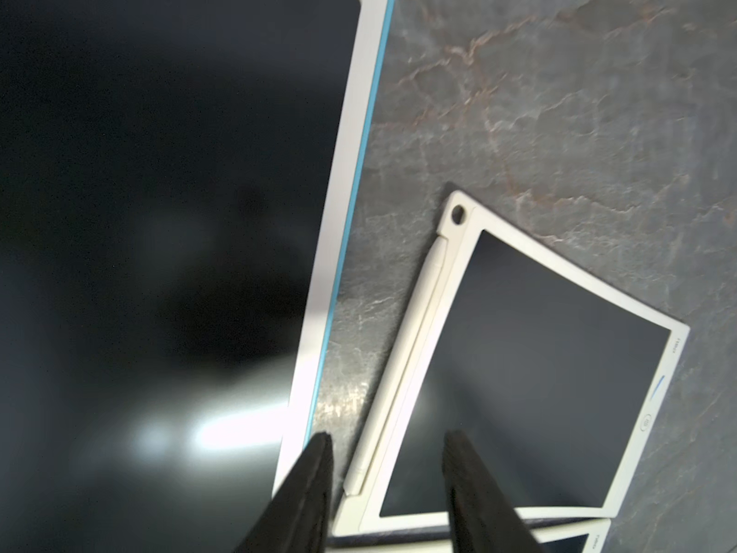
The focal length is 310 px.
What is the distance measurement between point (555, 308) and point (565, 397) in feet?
0.20

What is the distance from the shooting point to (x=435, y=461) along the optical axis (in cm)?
16.5

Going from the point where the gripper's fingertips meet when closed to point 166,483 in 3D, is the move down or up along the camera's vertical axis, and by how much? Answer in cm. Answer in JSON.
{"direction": "down", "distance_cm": 2.1}

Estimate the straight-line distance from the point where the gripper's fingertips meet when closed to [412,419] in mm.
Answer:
63

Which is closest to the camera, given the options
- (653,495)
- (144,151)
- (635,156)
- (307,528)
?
(307,528)

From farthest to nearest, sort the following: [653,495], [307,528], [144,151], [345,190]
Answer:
1. [653,495]
2. [345,190]
3. [144,151]
4. [307,528]

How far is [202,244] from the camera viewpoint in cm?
10.5

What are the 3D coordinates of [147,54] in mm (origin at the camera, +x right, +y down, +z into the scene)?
(-63, -59, 90)

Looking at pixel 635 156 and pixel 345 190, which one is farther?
pixel 635 156

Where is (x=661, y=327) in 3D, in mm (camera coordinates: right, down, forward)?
(219, 35, 223)

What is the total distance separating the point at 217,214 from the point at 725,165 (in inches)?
13.43

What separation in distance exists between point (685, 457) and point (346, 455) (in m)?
0.36

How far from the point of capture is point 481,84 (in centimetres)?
13.3

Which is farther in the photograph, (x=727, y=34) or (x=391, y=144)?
(x=727, y=34)

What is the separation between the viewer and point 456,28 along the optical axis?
0.12m

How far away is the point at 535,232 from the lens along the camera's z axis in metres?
0.16

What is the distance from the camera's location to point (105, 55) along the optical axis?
0.285 feet

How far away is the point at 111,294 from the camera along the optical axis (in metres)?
0.10

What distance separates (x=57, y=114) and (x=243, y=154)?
0.05m

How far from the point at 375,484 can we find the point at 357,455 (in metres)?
0.02

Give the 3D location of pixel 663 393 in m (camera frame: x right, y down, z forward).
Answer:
(0.237, 0.088, 0.241)

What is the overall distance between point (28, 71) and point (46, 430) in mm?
97

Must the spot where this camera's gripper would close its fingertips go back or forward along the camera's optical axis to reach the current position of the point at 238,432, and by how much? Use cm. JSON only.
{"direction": "forward", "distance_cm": 2.6}

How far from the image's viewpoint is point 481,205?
14.3cm

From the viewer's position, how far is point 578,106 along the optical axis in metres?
0.16

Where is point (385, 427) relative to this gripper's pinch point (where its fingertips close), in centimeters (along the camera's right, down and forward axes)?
(0.5, 1.8, 5.1)

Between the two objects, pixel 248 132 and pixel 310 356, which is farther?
pixel 310 356
